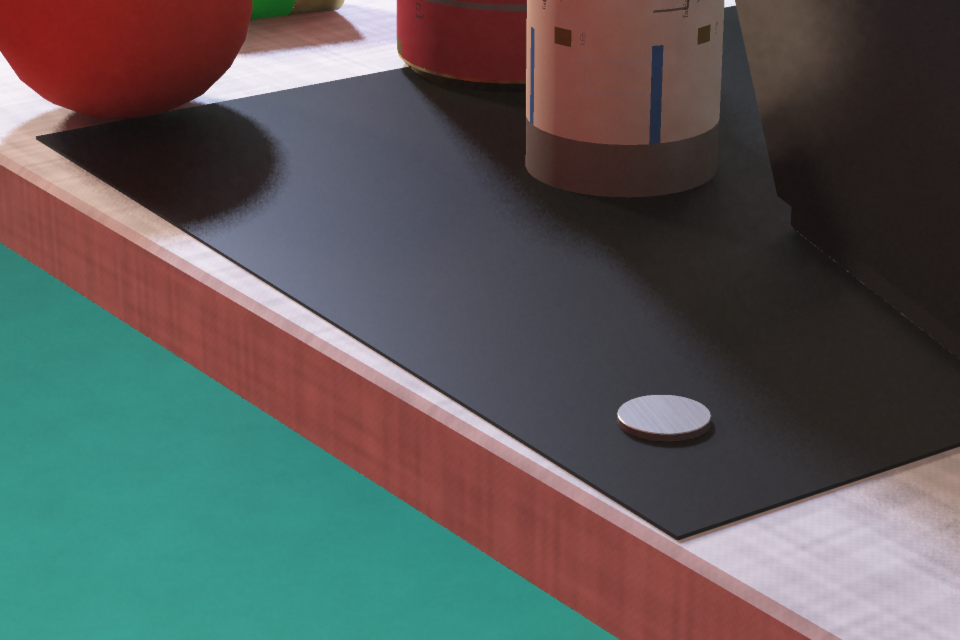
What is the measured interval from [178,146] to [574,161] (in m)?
0.12

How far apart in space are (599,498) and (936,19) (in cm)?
11.9

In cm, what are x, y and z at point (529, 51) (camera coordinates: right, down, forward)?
(1.4, -7.4, 64.9)

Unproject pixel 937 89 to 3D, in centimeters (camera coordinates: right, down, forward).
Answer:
(9.6, -4.8, 49.5)

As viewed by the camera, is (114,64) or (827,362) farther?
(114,64)

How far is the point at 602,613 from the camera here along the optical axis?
48.3 centimetres

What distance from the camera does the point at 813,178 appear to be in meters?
0.59

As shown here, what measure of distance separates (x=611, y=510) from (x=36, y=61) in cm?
27.8

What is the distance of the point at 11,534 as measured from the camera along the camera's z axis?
2098 millimetres

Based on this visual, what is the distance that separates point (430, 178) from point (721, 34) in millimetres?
89

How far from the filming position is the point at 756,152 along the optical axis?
2.228ft

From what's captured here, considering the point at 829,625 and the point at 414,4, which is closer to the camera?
the point at 829,625

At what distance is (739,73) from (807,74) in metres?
0.19

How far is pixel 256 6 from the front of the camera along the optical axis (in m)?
0.80

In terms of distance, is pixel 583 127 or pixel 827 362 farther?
pixel 583 127

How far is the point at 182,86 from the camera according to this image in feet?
2.25

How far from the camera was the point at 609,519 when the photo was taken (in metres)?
0.47

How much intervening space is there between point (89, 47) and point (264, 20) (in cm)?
15.1

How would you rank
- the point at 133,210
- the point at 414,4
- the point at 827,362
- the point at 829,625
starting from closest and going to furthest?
the point at 829,625 < the point at 827,362 < the point at 133,210 < the point at 414,4

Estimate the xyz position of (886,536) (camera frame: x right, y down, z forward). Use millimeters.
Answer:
(80, 42, 464)

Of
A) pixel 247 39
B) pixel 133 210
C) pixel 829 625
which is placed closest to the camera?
pixel 829 625

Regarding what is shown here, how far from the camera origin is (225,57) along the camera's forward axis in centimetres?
69.3

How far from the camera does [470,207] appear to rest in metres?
0.64
